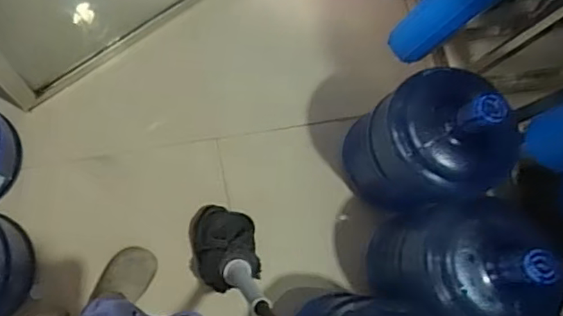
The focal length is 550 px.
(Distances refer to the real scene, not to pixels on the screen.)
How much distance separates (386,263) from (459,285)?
0.204m

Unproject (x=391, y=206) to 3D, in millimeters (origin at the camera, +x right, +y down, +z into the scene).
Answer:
(217, 94, 1234)

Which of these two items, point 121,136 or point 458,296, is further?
point 121,136

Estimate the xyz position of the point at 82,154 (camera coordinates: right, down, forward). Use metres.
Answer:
(-0.485, -0.007, 1.294)

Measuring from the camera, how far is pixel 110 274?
50.04 inches

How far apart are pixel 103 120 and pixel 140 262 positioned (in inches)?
13.61

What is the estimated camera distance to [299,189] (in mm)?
1416

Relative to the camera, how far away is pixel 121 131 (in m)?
1.309

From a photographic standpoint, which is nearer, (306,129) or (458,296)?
(458,296)

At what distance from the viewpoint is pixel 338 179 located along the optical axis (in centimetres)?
142.8

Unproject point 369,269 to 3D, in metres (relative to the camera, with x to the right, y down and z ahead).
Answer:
(0.181, 0.238, 1.317)

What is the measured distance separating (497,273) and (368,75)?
28.41 inches

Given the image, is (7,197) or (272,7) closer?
(7,197)

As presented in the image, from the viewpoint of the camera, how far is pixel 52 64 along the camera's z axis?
1364 millimetres

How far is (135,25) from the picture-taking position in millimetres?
1389

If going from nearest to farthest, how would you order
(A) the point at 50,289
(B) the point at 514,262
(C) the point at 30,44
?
(B) the point at 514,262
(A) the point at 50,289
(C) the point at 30,44

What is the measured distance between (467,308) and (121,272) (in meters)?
0.706

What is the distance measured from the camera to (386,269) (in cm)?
125.9

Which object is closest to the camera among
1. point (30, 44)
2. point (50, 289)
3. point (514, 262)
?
point (514, 262)

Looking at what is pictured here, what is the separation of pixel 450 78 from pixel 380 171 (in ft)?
0.841

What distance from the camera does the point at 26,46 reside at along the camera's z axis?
1.410m

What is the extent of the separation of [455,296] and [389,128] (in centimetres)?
32.0

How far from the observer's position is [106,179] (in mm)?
1309
